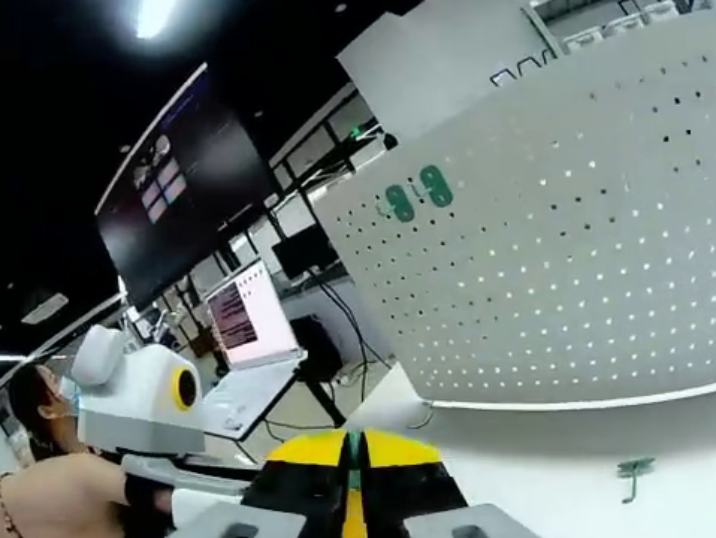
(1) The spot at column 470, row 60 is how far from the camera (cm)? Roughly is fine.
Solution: 217 centimeters
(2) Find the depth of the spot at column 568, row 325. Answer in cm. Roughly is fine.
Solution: 28 centimeters
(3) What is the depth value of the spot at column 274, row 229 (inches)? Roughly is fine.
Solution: 194 inches
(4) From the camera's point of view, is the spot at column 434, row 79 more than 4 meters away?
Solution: no
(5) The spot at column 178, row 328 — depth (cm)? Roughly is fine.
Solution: 405 centimeters
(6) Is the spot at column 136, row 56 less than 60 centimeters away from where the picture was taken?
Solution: no
